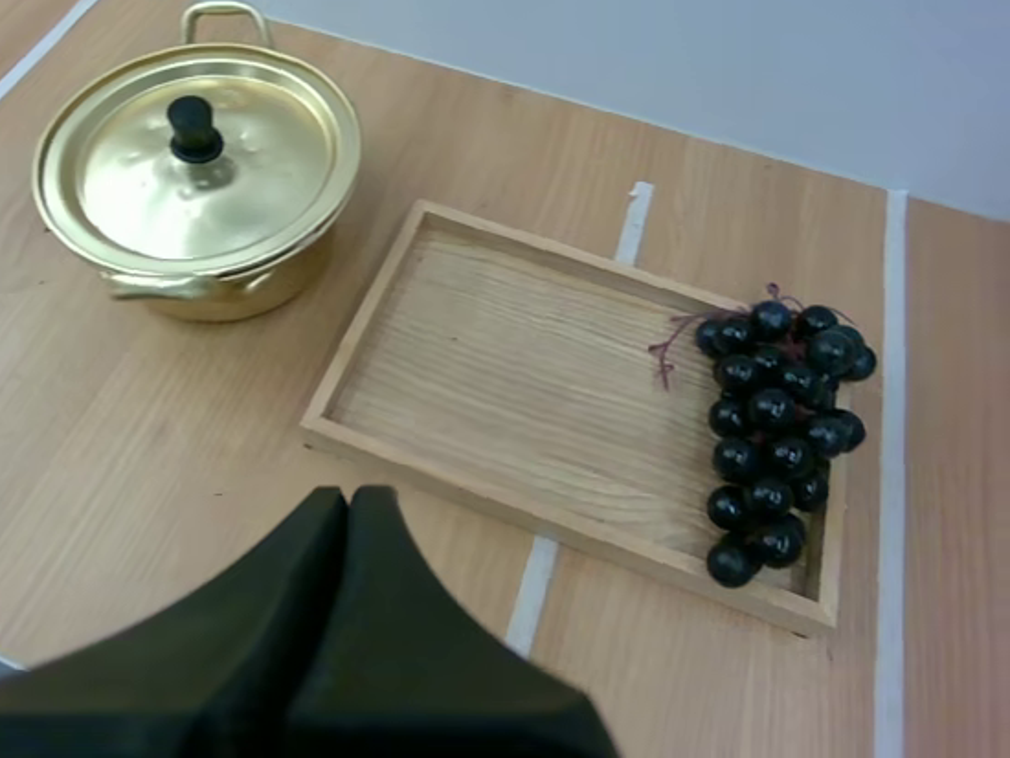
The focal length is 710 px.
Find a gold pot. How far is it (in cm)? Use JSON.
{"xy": [136, 272], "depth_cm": 32.9}
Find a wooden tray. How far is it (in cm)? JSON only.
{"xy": [467, 373], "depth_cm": 38.9}
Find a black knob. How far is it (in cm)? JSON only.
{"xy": [195, 131], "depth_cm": 35.6}
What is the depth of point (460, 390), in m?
0.383
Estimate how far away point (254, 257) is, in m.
0.343
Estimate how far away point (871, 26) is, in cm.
40.0
